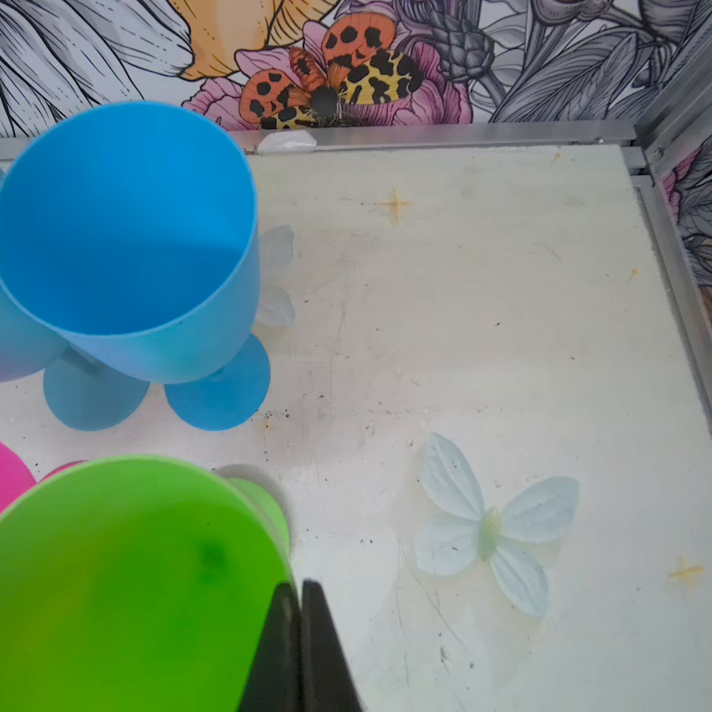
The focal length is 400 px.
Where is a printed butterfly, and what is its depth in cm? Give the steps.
Pixel: (366, 75)
Endpoints: (246, 120), (390, 49)
Span in pixels = √((390 − 246)² + (120 − 49)²) = 161 px
Real span ≈ 12.9 cm
Depth = focal length × real span ÷ span in pixels = 400 × 12.9 ÷ 161 = 32.0 cm
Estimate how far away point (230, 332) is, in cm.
14.8
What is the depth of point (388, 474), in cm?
26.7
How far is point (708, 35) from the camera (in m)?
0.311
